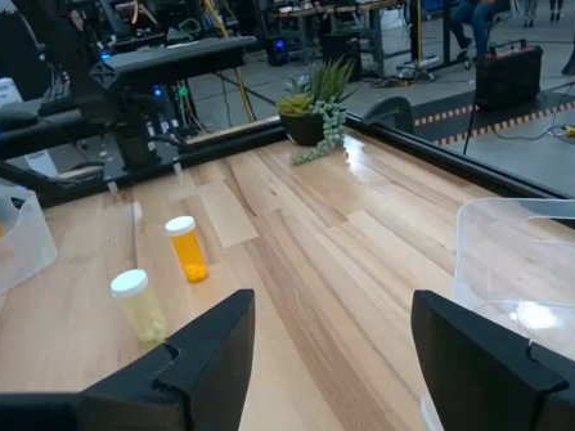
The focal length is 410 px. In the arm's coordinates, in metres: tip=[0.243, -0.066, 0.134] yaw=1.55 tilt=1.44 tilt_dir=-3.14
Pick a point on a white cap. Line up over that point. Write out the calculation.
White cap: pixel (129, 283)
Spot straight below the gripper: below the picture
Gap right in the picture ≈ -0.152 m
Gap up in the picture ≈ 0.162 m
Picture right, in the arm's axes = (cos(yaw), sin(yaw)) = (cos(1.55), sin(1.55)) = (0.021, 1.000)
Picture up, in the arm's axes = (-sin(yaw), cos(yaw)) = (-1.000, 0.021)
Move = gap right × picture right + gap up × picture up = -0.152 × (0.021, 1.000) + 0.162 × (-1.000, 0.021) = (-0.165, -0.149) m
Target = tip + move = (0.243, -0.066) + (-0.165, -0.149) = (0.078, -0.215) m
Distance to move = √((-0.165)² + (-0.149)²) = 0.222 m
Already lined up (within 0.02 m)? 0.222 ≥ 0.02, so no
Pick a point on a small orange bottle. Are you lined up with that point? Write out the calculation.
Small orange bottle: pixel (180, 227)
Spot straight below the gripper: below the picture
Gap right in the picture ≈ -0.134 m
Gap up in the picture ≈ 0.245 m
Picture right, in the arm's axes = (cos(yaw), sin(yaw)) = (cos(1.55), sin(1.55)) = (0.021, 1.000)
Picture up, in the arm's axes = (-sin(yaw), cos(yaw)) = (-1.000, 0.021)
Move = gap right × picture right + gap up × picture up = -0.134 × (0.021, 1.000) + 0.245 × (-1.000, 0.021) = (-0.248, -0.129) m
Target = tip + move = (0.243, -0.066) + (-0.248, -0.129) = (-0.005, -0.195) m
Distance to move = √((-0.248)² + (-0.129)²) = 0.280 m
Lined up (within 0.02 m)? 0.280 ≥ 0.02, so no
